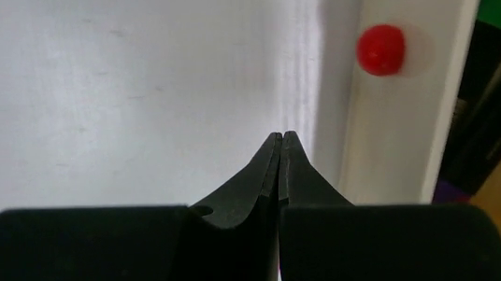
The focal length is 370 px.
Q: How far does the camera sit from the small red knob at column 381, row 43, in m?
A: about 0.128 m
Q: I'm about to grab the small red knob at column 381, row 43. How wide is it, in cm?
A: about 1.7 cm
